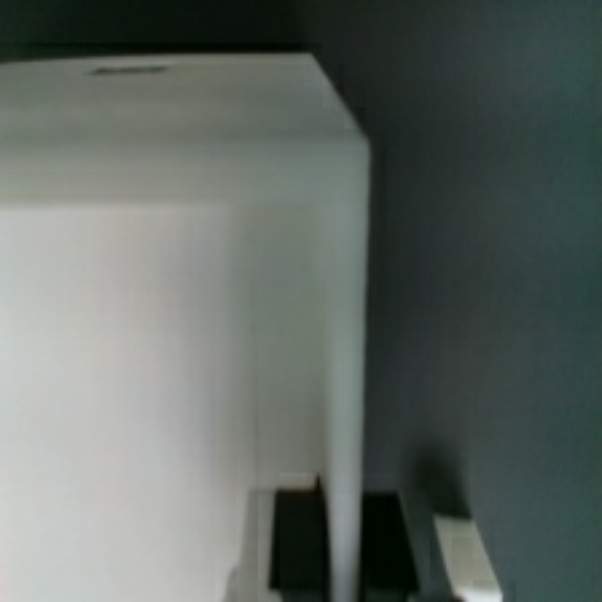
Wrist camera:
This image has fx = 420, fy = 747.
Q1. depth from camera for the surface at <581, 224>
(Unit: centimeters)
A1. 18.5 centimeters

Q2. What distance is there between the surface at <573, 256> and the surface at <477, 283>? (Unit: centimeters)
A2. 4.3 centimeters

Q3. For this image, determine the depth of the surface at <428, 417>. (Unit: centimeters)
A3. 20.1 centimeters

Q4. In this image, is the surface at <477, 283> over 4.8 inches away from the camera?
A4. yes

